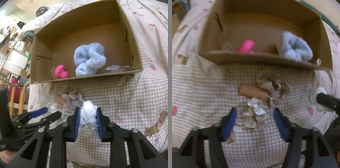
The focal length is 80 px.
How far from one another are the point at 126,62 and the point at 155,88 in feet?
0.32

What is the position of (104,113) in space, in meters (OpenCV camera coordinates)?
(0.044, 0.065, 0.165)

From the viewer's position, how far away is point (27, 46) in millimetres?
701

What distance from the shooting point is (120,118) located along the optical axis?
143 millimetres

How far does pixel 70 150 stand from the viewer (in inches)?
6.07

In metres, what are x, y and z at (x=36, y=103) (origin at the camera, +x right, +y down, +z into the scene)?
(-0.210, 0.084, 0.298)

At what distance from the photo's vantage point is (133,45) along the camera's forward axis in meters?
0.11

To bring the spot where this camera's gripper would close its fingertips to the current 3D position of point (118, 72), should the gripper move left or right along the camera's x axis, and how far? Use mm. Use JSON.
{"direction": "right", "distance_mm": 43}

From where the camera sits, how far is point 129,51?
157 millimetres

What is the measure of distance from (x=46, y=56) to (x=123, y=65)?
26.8 cm

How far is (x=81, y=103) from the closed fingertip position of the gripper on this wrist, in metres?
0.07

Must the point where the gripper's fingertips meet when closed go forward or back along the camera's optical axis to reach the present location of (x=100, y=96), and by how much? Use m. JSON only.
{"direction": "forward", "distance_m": 0.050}

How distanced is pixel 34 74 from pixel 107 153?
0.30 metres

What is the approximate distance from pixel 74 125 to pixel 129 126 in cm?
12.3

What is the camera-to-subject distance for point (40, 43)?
0.24m

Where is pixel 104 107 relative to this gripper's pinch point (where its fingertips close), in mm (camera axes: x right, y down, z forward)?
(37, 7, 41)

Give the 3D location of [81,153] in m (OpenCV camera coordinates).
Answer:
(-0.009, 0.170, 0.141)

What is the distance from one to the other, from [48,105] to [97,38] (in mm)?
273

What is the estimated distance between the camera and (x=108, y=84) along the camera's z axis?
0.568 feet

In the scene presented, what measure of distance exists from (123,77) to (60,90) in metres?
0.18

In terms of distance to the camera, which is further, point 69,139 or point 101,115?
point 101,115

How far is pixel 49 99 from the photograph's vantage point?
0.25m

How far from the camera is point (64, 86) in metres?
0.23

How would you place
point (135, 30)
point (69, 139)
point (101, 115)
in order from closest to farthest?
1. point (69, 139)
2. point (101, 115)
3. point (135, 30)

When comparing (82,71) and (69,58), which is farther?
(69,58)

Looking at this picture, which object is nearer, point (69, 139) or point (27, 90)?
point (69, 139)

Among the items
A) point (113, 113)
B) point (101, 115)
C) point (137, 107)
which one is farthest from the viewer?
point (113, 113)
